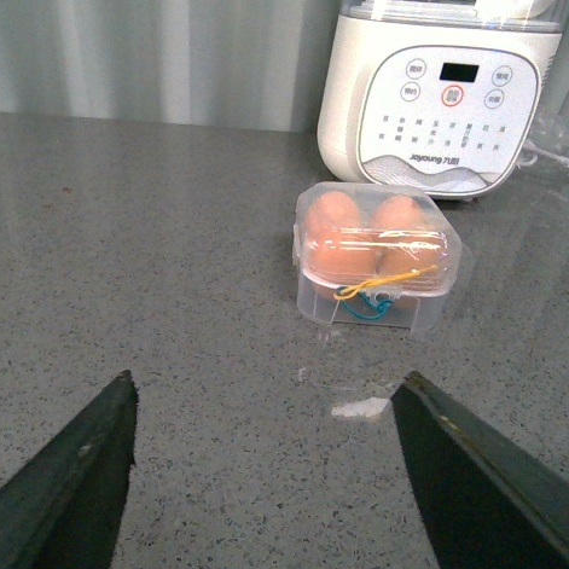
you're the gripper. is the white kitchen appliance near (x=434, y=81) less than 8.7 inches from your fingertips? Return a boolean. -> false
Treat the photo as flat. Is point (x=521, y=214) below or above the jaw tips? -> above
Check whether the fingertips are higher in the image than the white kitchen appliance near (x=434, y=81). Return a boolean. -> false
